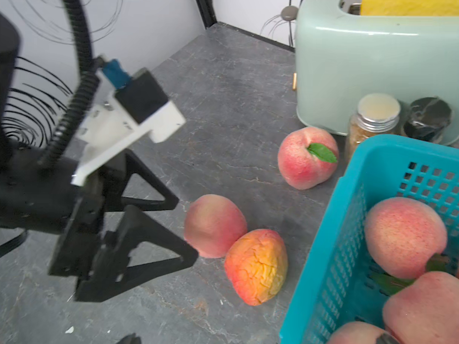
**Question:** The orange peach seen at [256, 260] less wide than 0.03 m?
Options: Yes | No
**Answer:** No

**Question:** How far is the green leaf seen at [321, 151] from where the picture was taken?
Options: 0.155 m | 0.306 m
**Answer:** 0.306 m

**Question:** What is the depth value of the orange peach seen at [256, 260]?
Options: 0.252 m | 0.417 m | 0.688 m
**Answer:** 0.252 m

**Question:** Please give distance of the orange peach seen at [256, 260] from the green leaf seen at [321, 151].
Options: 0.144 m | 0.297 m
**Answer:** 0.144 m

